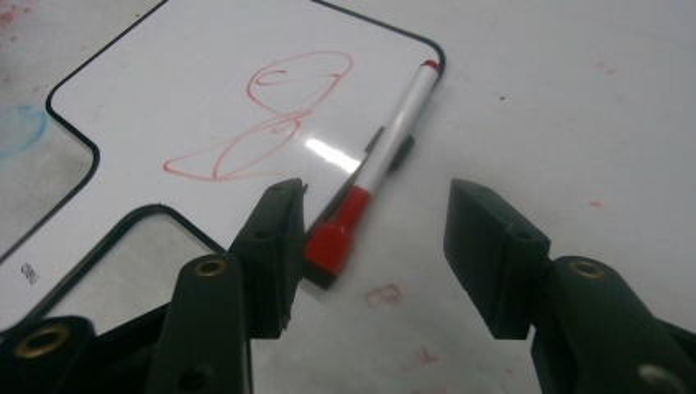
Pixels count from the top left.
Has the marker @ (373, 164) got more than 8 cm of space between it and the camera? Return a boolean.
True
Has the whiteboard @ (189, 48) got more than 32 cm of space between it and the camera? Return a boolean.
False
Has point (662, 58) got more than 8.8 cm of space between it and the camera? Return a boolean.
True
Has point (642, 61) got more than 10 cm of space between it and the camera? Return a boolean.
True
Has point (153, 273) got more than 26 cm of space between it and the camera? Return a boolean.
False
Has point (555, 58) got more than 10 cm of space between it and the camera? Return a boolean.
True
